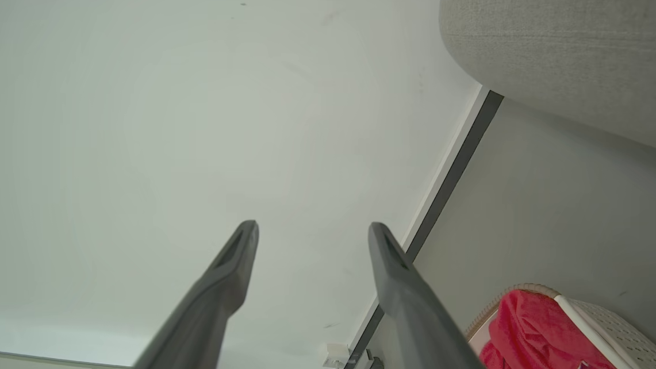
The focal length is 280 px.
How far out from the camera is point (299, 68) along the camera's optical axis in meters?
0.593

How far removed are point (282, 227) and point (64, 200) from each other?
546mm

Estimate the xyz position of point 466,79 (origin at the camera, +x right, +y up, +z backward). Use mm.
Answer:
(302, 229, -641)

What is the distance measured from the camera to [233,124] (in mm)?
626

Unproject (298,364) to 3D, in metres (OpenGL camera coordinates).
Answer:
(-0.121, -0.735, -1.065)

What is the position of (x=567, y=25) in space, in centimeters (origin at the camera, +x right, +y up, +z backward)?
(16.3, 10.9, -19.7)

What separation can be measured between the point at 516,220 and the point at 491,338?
10.65 inches

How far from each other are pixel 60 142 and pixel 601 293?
1.057 m

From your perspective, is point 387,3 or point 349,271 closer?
point 387,3

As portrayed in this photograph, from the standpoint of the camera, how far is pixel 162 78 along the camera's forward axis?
0.568 metres

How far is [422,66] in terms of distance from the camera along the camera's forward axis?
0.621 m

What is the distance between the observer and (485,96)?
2.140 feet

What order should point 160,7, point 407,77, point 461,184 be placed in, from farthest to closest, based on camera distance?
point 461,184 → point 407,77 → point 160,7

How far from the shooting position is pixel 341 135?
0.665m

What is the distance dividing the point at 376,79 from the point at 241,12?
293mm

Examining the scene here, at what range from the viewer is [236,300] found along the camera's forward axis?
3.10 inches

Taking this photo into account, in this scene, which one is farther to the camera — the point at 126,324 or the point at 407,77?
the point at 126,324

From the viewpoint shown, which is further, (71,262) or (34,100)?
(71,262)

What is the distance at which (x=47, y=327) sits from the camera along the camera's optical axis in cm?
82.8

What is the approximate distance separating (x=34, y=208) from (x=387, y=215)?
0.919 meters

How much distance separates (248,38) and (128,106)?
0.957 ft

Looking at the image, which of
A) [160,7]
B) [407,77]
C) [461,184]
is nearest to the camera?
[160,7]

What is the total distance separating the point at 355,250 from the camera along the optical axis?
82.6 cm
